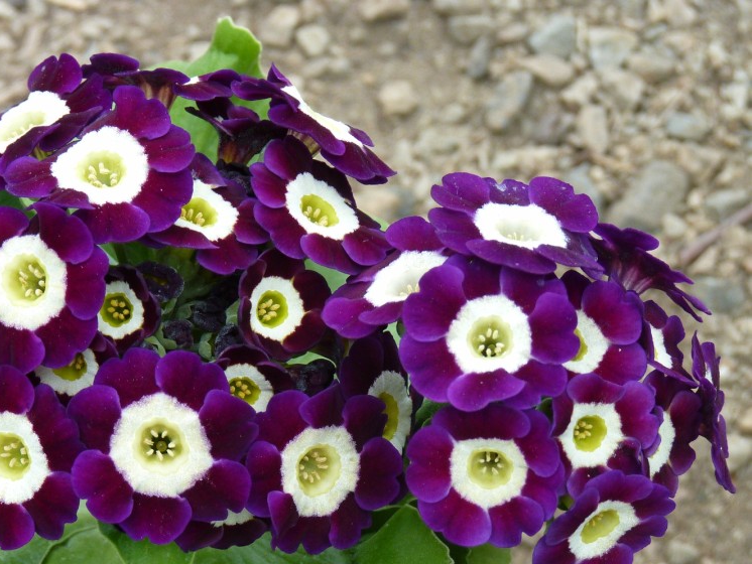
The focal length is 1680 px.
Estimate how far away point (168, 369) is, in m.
0.214
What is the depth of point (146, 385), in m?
0.215
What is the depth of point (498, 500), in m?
0.214
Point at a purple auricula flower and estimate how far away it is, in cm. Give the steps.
Pixel: (161, 444)
Edges: (147, 349), (173, 539)
Apparent size = √((173 − 147)² + (539 − 349)²) = 192 px
True size ≈ 2.4 cm
Depth = focal length × true size / apparent size = 1680 × 2.4 / 192 = 21.0 cm
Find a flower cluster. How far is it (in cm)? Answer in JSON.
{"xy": [300, 369], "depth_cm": 23.1}
